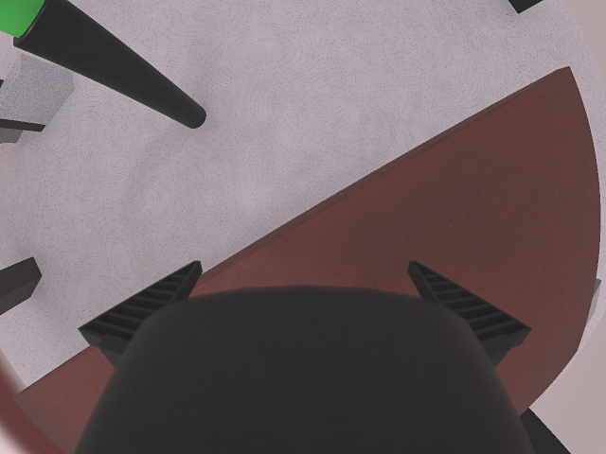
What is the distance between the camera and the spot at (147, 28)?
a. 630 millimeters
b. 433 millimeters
a. 630 millimeters
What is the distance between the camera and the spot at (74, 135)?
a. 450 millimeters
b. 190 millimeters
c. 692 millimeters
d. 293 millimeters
c. 692 millimeters
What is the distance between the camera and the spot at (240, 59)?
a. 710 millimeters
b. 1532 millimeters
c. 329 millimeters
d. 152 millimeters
a. 710 millimeters
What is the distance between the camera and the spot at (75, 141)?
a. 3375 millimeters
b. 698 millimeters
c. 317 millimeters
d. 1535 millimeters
b. 698 millimeters
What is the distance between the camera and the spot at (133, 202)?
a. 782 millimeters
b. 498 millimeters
a. 782 millimeters
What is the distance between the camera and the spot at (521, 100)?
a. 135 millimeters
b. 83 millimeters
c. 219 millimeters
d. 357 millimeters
a. 135 millimeters
